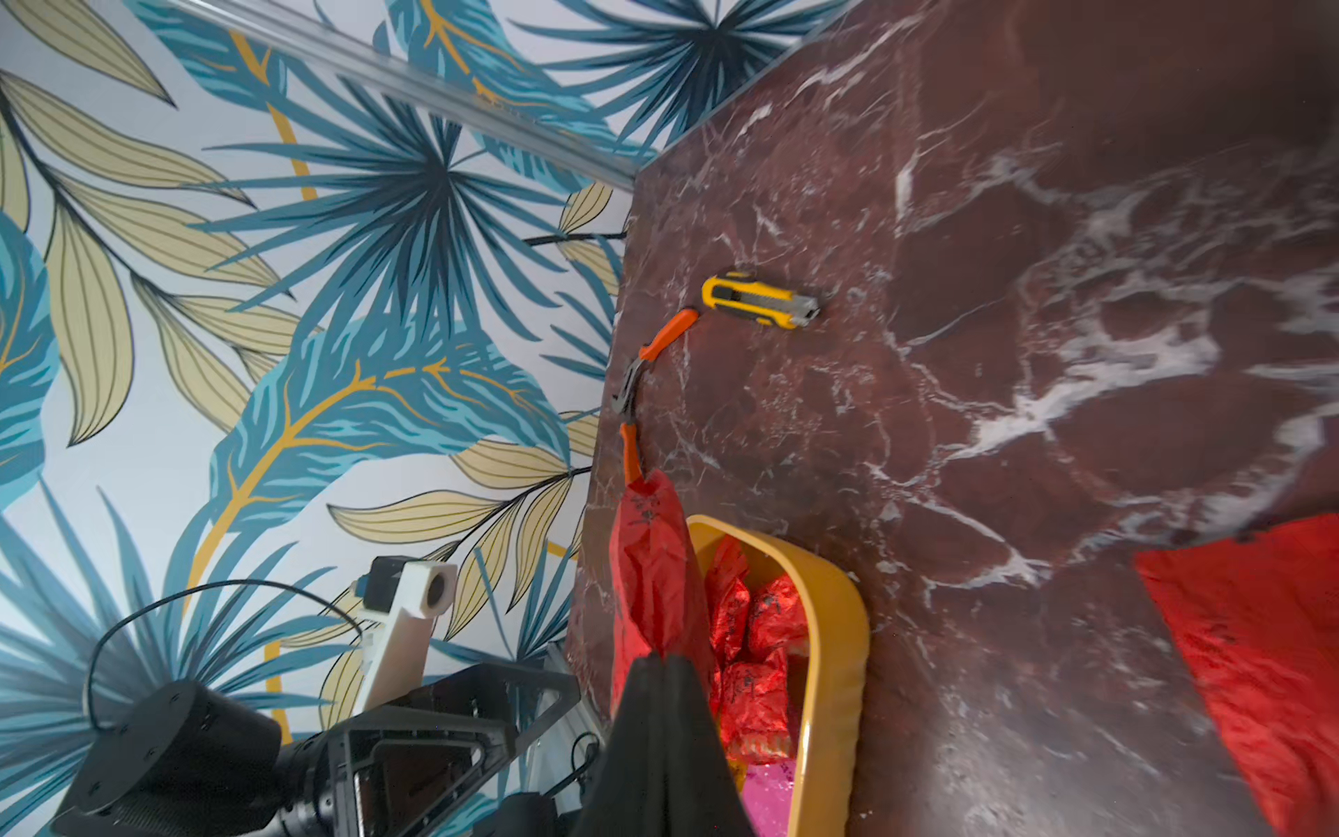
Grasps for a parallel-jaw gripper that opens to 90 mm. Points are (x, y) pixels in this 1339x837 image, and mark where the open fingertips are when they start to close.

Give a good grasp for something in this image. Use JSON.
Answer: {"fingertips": [[752, 333], [771, 270]]}

